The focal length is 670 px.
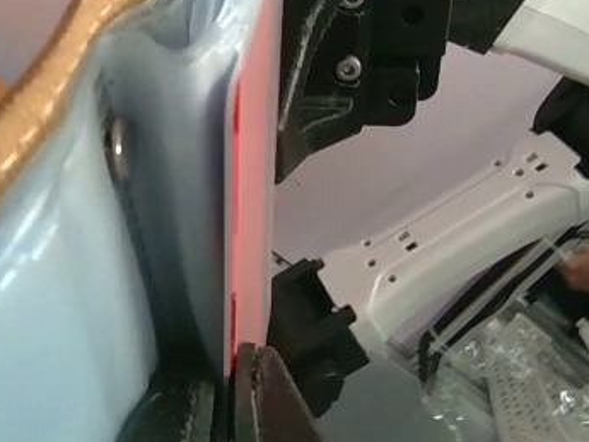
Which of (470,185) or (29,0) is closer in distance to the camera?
(470,185)

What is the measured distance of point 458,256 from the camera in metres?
0.470

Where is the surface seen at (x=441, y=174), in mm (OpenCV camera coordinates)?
(163, -54, 776)

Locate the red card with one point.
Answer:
[250,186]

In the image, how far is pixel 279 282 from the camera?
1.607 feet

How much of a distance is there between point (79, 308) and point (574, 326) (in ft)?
4.799

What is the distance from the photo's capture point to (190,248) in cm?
8.3

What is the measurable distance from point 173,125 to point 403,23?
0.450 ft

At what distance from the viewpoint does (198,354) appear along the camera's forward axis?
0.298 ft

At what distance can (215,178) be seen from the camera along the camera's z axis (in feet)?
0.263

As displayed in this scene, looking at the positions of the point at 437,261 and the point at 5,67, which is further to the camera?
the point at 5,67

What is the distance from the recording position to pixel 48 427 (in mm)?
64

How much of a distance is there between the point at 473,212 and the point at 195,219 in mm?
415

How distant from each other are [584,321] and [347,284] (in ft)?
3.509

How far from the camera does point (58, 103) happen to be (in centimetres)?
6.3

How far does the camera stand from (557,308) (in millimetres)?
1411

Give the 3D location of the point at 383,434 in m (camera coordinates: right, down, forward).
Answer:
(0.085, 0.208, 0.699)

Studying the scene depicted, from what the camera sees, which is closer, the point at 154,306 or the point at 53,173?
the point at 53,173
